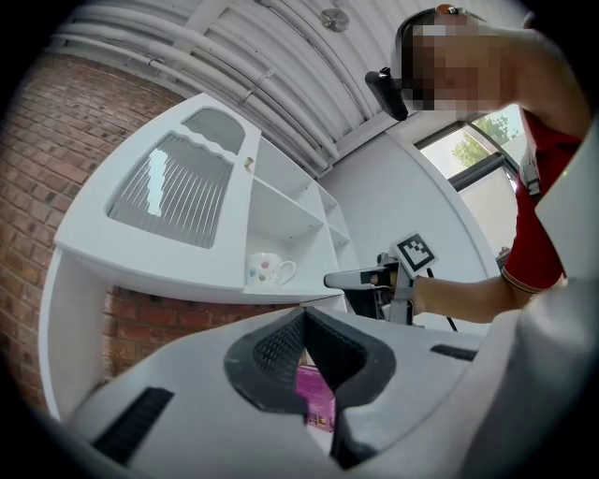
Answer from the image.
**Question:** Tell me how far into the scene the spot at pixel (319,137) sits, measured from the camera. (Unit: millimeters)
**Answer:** 1111 millimeters

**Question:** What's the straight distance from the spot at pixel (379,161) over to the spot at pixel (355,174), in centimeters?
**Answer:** 28.8 centimeters

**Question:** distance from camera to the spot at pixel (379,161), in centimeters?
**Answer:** 122.5 centimeters

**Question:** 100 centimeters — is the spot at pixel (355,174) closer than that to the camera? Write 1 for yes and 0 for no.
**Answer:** 0

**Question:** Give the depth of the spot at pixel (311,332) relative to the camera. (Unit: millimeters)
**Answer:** 97 millimeters

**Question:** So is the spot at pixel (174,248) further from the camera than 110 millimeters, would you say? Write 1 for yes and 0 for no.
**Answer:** 1

